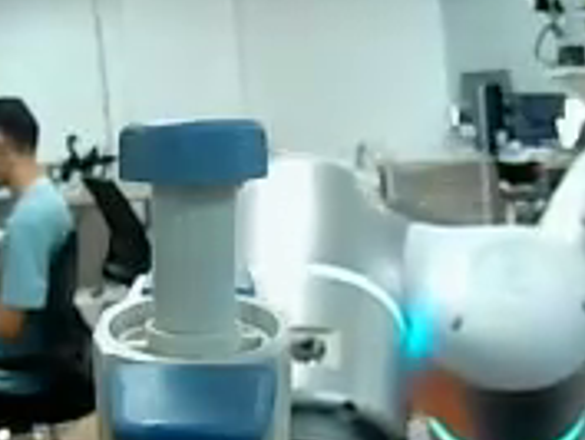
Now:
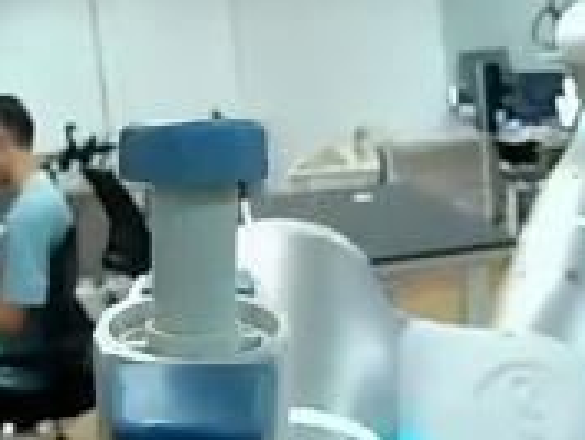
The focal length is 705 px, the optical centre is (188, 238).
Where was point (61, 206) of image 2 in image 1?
[62, 211]
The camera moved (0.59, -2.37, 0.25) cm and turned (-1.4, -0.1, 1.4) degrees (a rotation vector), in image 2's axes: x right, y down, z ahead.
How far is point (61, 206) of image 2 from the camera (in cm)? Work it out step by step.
Match in image 1: (62, 211)
Lens distortion: small
With the camera's turn undone = (62, 211) rotated by (1.4, 0.1, -1.4) degrees = (62, 197)
Parallax in y = 197 − 206 = -9 px, too small to triangulate
Depth by eye ≈ 181.0 cm
